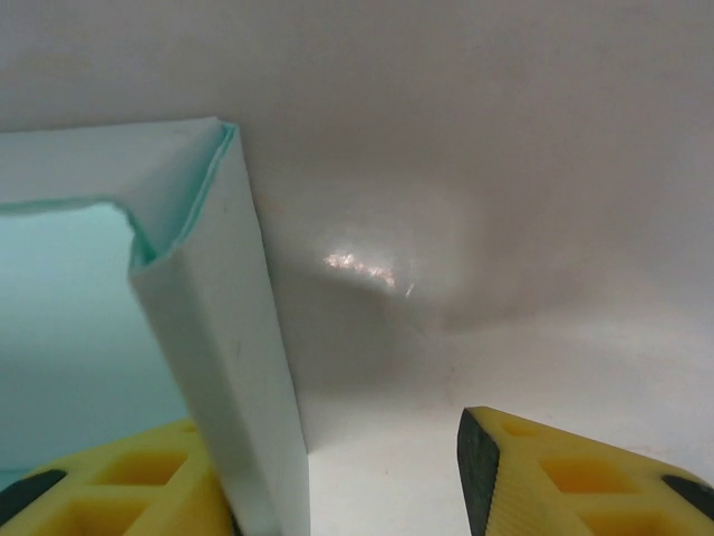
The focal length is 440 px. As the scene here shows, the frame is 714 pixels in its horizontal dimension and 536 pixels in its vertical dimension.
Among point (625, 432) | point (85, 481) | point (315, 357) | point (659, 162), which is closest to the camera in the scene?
point (85, 481)

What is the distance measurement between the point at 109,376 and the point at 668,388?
14.7cm

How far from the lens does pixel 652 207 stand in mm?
87

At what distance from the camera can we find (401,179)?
0.271 ft

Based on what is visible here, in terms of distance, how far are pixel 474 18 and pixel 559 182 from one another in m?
0.034

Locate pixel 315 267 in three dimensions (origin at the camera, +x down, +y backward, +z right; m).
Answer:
(0.000, -0.093, -0.008)

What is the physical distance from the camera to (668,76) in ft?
0.239

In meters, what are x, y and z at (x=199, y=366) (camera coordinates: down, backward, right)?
(0.011, -0.051, -0.018)

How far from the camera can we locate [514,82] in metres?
0.073

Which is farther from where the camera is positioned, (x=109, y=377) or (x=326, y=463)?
(x=326, y=463)

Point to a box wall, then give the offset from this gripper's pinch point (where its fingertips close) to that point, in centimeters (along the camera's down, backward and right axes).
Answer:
(218,335), offset (-2.6, 4.2, -1.8)

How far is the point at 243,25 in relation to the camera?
0.068m

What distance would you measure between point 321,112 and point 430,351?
0.062 metres

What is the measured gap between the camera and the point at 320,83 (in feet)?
0.239

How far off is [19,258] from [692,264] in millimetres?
142

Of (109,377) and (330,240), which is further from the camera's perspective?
(109,377)

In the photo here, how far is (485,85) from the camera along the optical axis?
0.073 meters

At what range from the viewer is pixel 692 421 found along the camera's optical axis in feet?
0.414
